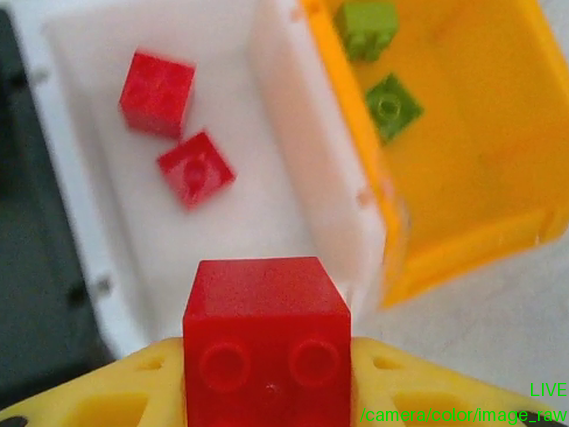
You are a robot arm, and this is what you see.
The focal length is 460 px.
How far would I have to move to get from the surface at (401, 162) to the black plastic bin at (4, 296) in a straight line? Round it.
24 cm
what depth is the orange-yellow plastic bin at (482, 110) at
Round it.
28 cm or so.
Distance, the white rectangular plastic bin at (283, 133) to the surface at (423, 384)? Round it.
Roughly 20 cm.
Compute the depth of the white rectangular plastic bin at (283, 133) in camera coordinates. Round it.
It's about 26 cm away.
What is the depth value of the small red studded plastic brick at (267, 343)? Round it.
Roughly 8 cm.
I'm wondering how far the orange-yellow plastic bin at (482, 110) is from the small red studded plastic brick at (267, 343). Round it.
It's about 25 cm.
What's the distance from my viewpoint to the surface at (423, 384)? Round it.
The surface at (423, 384) sits about 7 cm away.
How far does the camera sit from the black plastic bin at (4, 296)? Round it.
Around 23 cm.
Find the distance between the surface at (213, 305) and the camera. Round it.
Somewhere near 8 cm.
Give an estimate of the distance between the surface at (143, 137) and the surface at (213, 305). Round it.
It's about 19 cm.
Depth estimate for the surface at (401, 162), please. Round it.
Looks like 28 cm.
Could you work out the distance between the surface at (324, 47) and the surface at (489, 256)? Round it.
The distance is about 14 cm.
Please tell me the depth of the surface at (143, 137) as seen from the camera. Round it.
It's about 26 cm away.
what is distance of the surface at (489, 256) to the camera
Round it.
25 cm, roughly.
